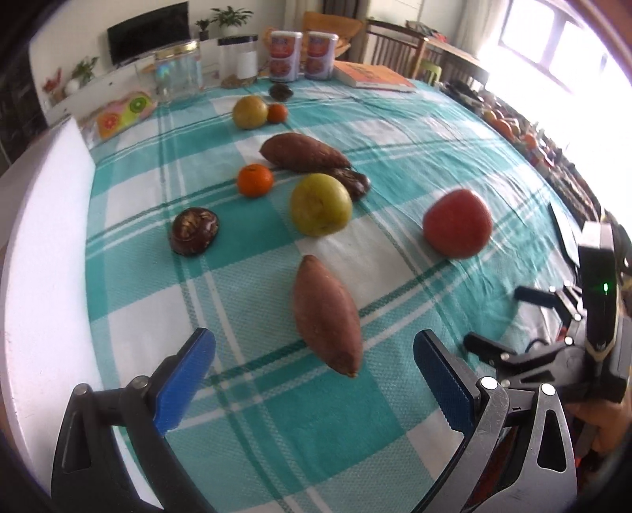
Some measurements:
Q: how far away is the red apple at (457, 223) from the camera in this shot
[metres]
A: 0.173 metres
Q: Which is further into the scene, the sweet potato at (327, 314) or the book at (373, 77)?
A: the book
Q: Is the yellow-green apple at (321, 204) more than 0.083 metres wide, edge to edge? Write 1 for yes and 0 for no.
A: 0
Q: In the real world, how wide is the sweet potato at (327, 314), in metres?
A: 0.037 metres
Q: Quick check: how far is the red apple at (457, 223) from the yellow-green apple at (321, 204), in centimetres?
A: 11.3 centimetres
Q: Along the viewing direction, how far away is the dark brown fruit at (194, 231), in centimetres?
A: 17.4 centimetres
